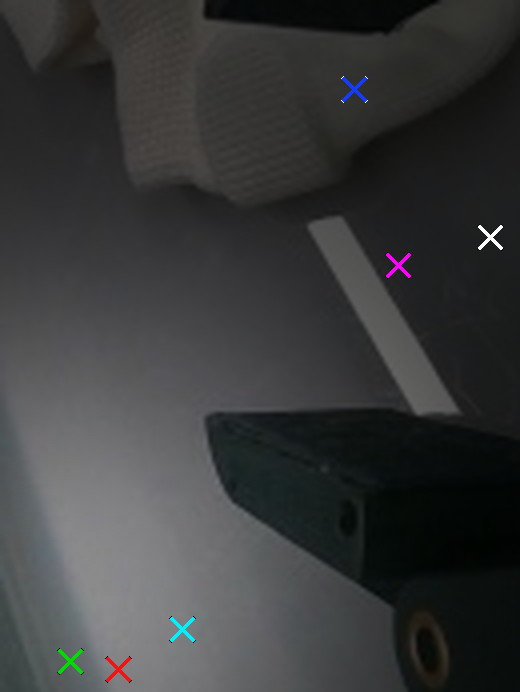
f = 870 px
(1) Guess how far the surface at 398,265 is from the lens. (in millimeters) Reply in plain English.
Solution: Its depth is about 127 mm.
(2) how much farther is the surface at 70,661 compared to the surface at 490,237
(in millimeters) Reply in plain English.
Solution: 30 mm, approximately.
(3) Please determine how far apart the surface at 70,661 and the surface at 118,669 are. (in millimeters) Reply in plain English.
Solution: My estimate is 10 mm.
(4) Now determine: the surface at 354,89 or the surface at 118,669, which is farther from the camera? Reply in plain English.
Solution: The surface at 118,669 is farther.
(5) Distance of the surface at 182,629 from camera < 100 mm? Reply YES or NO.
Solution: NO
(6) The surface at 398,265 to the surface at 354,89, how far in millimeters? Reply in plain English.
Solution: 28 mm or so.
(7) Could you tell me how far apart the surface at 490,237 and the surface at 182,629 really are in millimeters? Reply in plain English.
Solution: Around 77 mm.
